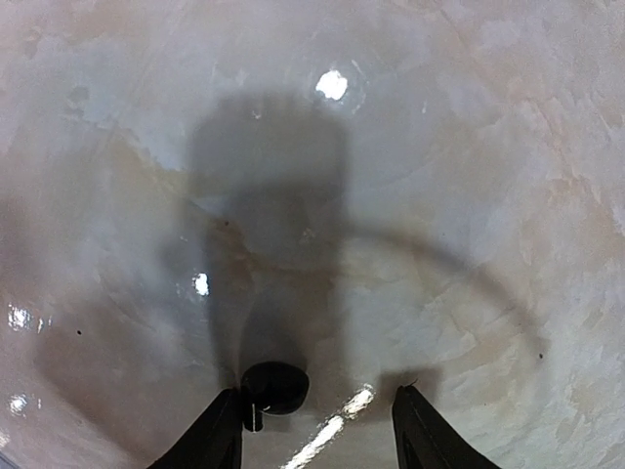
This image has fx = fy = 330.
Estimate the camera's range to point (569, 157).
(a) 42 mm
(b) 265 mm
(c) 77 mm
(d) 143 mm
(c)
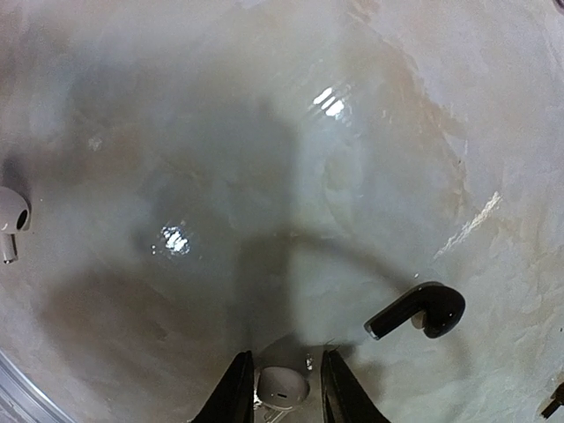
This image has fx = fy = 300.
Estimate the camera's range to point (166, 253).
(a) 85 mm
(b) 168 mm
(a)
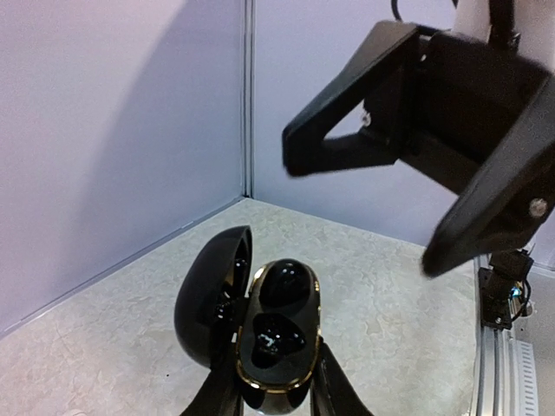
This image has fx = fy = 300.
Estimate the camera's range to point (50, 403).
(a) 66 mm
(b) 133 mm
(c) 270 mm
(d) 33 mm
(c)
